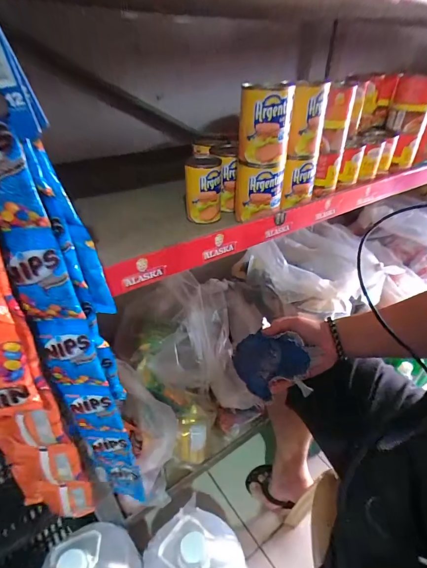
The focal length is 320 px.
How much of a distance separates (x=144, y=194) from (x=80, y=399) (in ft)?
1.25

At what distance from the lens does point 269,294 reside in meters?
0.86

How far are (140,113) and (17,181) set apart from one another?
1.771ft

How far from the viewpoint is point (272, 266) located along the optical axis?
0.84 meters

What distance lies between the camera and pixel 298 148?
0.46 metres

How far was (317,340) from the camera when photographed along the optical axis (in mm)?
536

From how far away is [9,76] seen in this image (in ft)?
0.65

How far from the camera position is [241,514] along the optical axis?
87.2 cm

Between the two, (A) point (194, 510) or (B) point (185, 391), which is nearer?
(A) point (194, 510)

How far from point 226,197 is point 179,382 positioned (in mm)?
406

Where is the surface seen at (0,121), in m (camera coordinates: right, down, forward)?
(-0.138, -0.105, 0.210)

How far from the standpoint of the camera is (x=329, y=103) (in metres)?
0.44

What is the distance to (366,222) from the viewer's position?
1.18 meters

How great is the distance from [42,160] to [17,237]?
61 mm

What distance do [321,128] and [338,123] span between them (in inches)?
1.30

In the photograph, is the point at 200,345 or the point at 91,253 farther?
the point at 200,345

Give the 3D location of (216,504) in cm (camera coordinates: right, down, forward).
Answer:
(0.7, 60.1, 88.0)

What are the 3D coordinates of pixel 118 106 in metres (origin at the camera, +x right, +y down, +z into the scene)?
(-0.206, -0.386, 0.701)

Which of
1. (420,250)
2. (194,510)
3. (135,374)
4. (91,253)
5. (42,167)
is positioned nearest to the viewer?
(42,167)

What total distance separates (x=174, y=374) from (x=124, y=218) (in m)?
0.34

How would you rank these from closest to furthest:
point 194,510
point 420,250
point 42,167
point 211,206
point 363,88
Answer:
1. point 42,167
2. point 211,206
3. point 363,88
4. point 194,510
5. point 420,250

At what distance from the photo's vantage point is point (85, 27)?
49.5 cm

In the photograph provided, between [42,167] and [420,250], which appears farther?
[420,250]
